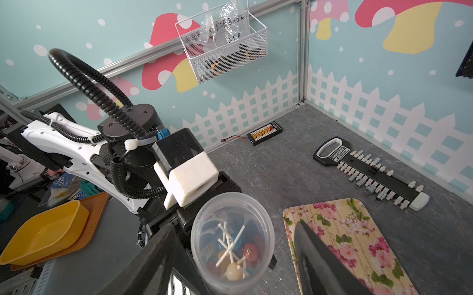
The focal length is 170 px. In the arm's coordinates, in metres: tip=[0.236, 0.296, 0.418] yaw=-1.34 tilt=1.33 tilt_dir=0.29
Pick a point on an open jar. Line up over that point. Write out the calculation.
Open jar: at (266, 230)
Spot straight below the gripper: (242, 252)
Offset right in the picture ~ 0.018 m
Offset up in the picture ~ 0.011 m
Picture right, in the arm's axes = (cos(yaw), sin(yaw)) = (cos(-1.34), sin(-1.34)) = (0.229, -0.973)
Picture up, in the arm's axes = (-sin(yaw), cos(yaw)) = (0.973, 0.229)
Move = offset right * picture right + offset up * picture up = 0.018 * (0.229, -0.973) + 0.011 * (0.973, 0.229) = (0.015, -0.015) m
New position = tip + move = (0.236, 0.296) + (0.015, -0.015) = (0.251, 0.281) m
Length of the move = sqrt(0.015**2 + (-0.015)**2) = 0.021 m
Lined up before moving (within 0.02 m)? 0.021 >= 0.02, so no
